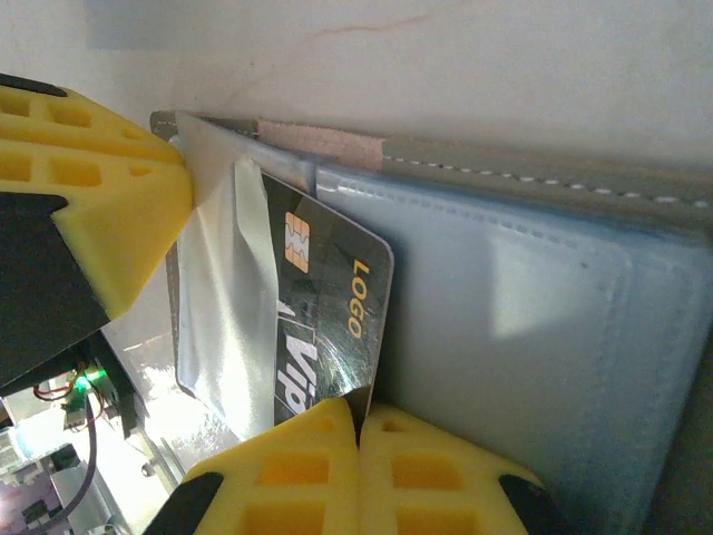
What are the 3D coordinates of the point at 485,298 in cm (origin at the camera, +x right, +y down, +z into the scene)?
(1.9, 0.4, 6.4)

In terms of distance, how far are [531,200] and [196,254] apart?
0.101 metres

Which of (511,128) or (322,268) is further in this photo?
(322,268)

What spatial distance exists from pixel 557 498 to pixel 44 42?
277 millimetres

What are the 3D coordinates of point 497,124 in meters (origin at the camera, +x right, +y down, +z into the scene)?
(0.020, -0.021, 0.062)

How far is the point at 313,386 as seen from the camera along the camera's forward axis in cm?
9.7

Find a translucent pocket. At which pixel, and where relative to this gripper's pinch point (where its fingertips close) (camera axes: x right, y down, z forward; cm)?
[223, 301], offset (-3.9, -2.4, 3.0)

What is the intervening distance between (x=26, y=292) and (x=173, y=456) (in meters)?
0.220

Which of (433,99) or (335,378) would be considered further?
(335,378)

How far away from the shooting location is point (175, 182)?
0.113 metres

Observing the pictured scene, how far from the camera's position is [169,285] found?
16.0cm

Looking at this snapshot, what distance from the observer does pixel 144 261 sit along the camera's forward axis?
4.30 inches

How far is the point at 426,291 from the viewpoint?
7.2 cm

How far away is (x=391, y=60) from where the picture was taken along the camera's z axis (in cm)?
7.2

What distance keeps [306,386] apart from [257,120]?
0.063m

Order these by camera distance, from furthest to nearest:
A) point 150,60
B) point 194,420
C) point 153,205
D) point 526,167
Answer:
point 194,420, point 150,60, point 153,205, point 526,167

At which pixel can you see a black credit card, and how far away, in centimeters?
[329,295], 8.5 centimeters

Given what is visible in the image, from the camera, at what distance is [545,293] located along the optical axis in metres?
0.058

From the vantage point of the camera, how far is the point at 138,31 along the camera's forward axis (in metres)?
0.136
